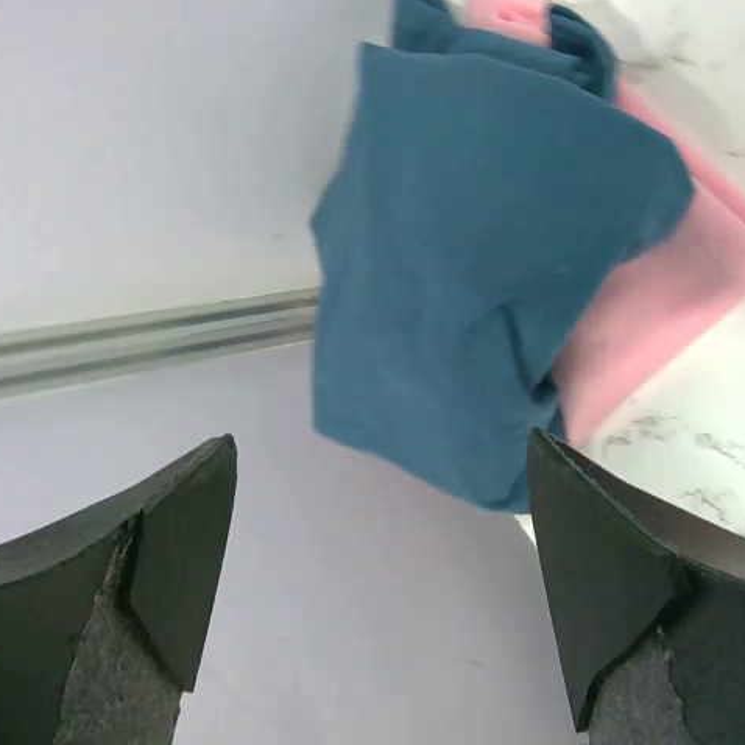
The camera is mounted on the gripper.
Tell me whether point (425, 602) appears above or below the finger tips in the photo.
Below
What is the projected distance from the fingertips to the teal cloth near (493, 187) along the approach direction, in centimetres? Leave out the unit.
12.5
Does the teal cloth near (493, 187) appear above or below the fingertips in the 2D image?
Above
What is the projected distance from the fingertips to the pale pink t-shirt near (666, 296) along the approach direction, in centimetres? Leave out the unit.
10.1
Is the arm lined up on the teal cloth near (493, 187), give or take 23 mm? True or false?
False
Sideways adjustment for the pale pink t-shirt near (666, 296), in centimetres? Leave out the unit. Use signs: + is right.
+11.6
